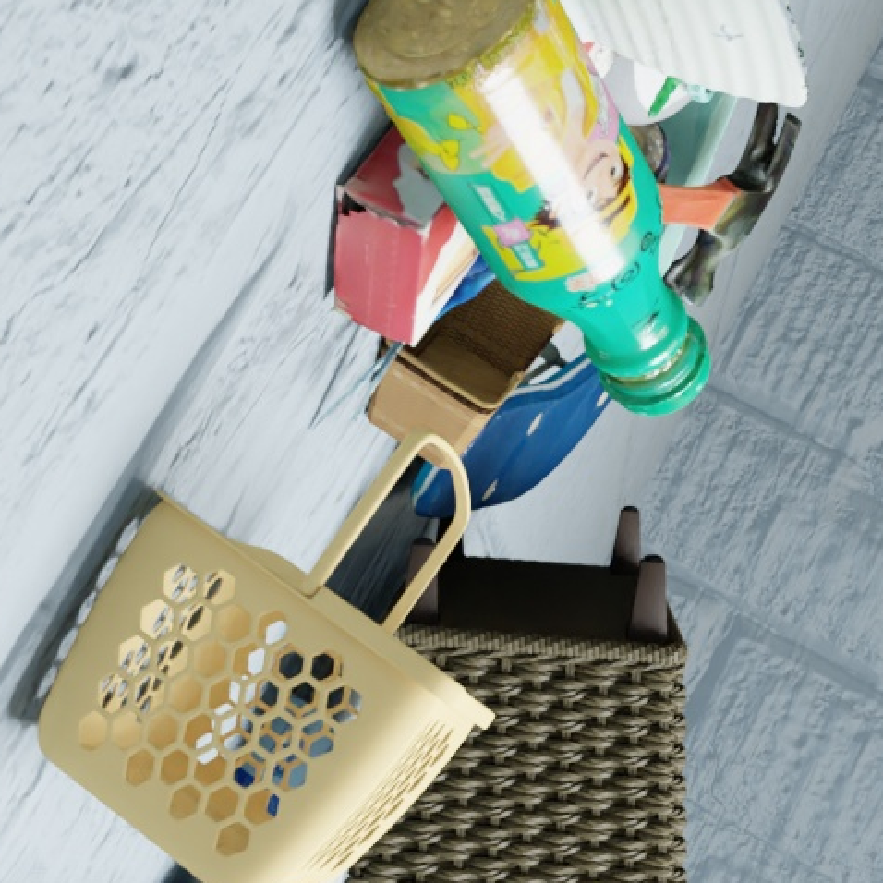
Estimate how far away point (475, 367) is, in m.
0.80
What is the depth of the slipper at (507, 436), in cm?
103.8
